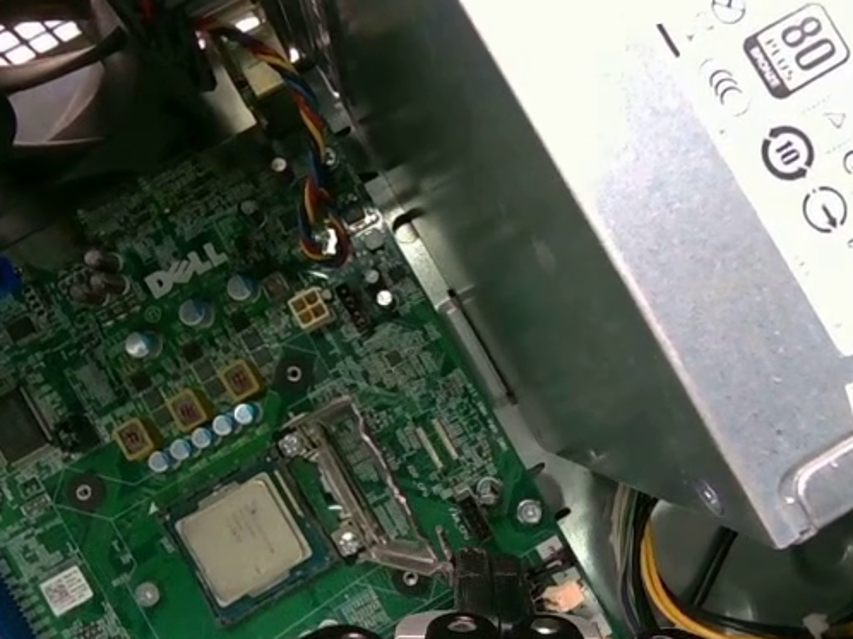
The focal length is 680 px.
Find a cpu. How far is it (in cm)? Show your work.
Pixel: (242, 535)
Opposite edges: (217, 493), (270, 587)
Span in the image = sqrt((270 - 217)^2 + (587 - 493)^2) = 108 px
Real span ≈ 3.3 cm
Distance from the camera = focal length * real span / span in the image = 680 * 3.3 / 108 = 20.8 cm
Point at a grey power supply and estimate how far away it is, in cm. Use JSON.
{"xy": [667, 199], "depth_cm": 8.1}
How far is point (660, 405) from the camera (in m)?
0.092
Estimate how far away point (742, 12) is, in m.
0.083
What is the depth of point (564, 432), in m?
0.177
